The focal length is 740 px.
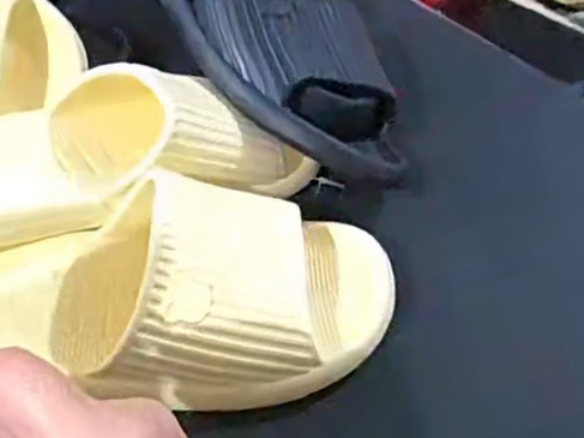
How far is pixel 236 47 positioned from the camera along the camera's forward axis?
43.0 centimetres

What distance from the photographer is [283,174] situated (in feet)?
1.435

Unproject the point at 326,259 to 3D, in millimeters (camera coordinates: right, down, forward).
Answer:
(18, 21, 399)

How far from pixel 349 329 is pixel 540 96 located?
0.283 meters

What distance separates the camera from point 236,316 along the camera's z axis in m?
0.340

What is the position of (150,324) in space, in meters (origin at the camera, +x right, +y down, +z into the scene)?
(-0.062, 0.046, 0.324)

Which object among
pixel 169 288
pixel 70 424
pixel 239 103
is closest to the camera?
pixel 70 424

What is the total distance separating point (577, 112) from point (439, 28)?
13.5cm

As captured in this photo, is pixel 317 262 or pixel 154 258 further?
pixel 317 262

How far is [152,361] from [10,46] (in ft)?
0.737

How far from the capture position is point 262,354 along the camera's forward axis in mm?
345

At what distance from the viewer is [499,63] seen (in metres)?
0.591

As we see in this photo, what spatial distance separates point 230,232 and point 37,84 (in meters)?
0.186

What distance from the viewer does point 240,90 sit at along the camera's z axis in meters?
0.421

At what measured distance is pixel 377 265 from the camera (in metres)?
0.400

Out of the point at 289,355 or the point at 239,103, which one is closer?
the point at 289,355

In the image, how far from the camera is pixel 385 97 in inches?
18.17

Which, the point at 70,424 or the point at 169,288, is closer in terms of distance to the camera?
the point at 70,424

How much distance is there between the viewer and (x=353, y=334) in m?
0.369

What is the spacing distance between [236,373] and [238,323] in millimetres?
24

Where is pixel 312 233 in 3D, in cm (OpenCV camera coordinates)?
(1.1, 0.8, 41.0)

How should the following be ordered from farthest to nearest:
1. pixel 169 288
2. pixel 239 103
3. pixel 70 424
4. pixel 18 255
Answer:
pixel 239 103 → pixel 18 255 → pixel 169 288 → pixel 70 424

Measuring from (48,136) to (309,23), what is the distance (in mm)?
171
